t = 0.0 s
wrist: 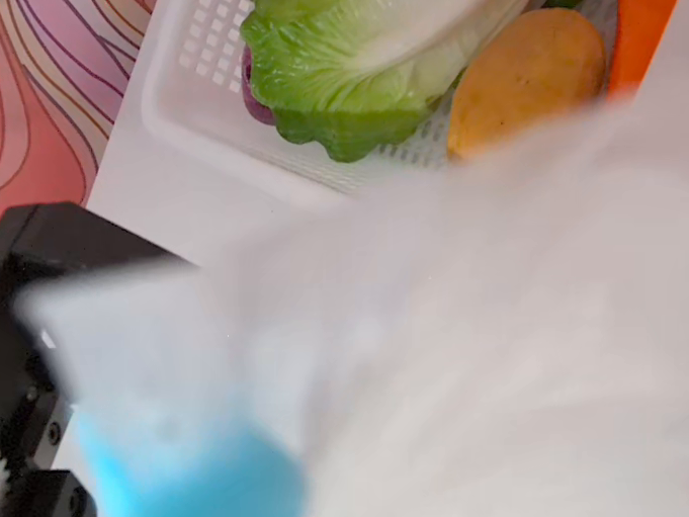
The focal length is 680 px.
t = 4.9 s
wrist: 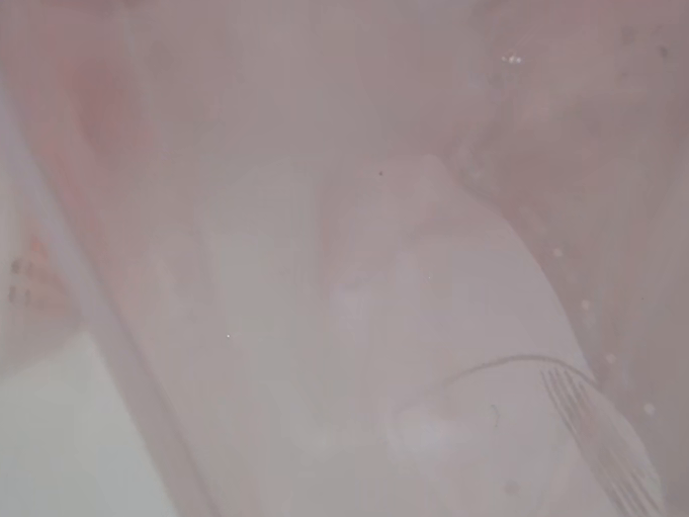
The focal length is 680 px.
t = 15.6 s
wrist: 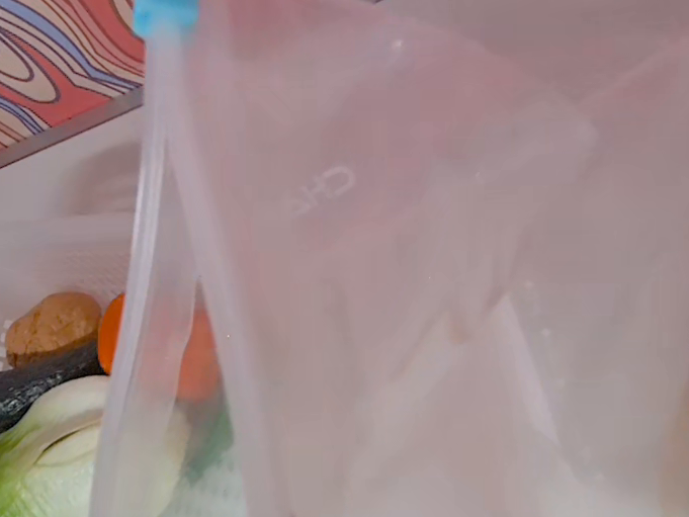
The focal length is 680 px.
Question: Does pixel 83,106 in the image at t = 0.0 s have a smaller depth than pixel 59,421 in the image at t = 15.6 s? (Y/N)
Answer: N.

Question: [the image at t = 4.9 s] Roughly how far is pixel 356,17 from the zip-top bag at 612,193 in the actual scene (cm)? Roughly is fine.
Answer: About 13 cm.

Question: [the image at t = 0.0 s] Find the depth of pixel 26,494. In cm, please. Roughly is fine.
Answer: About 16 cm.

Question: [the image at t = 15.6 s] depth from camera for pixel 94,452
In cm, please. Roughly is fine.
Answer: About 37 cm.

